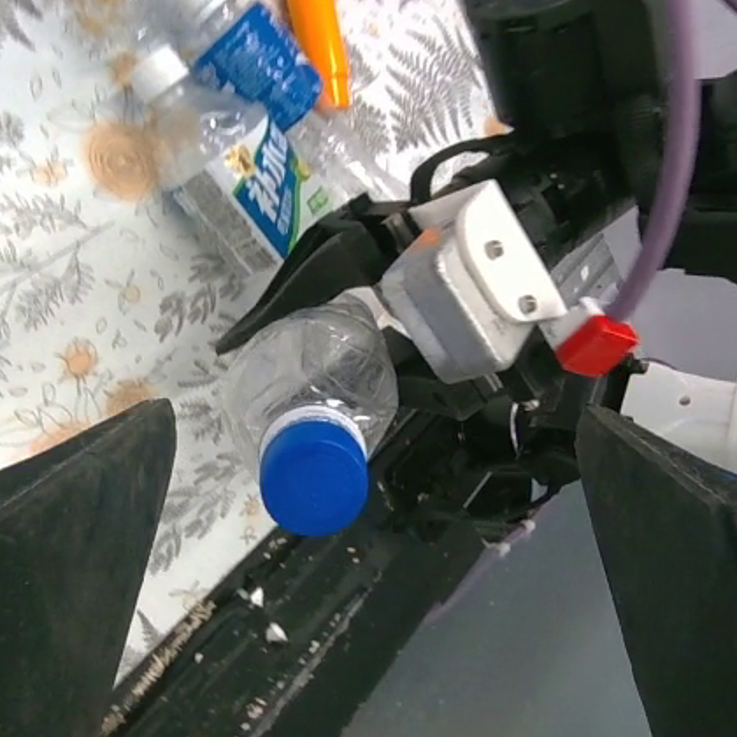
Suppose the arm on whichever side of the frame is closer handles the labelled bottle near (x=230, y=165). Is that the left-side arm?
Yes.
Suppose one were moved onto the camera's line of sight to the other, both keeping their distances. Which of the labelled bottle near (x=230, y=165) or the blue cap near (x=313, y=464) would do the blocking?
The blue cap.
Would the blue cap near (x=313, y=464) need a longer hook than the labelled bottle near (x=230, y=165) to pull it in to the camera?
No.
